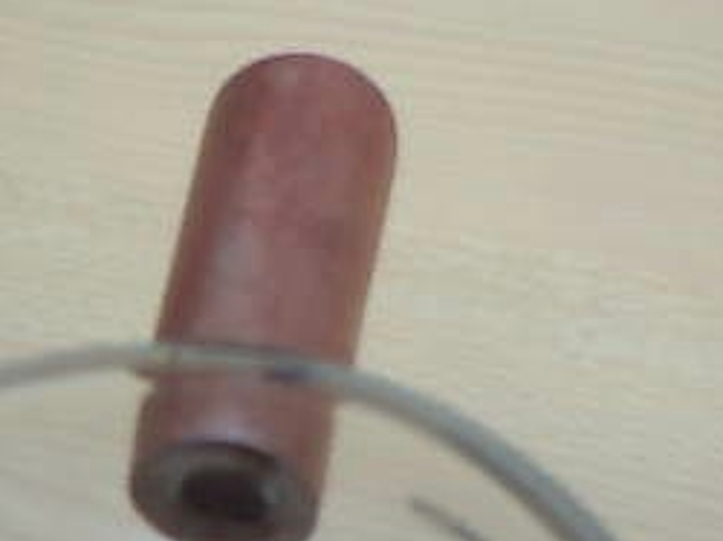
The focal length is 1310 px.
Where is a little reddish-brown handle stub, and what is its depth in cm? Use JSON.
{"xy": [264, 305], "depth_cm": 9.9}
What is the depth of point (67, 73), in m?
0.229
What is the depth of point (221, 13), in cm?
24.9
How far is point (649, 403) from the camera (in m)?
0.177
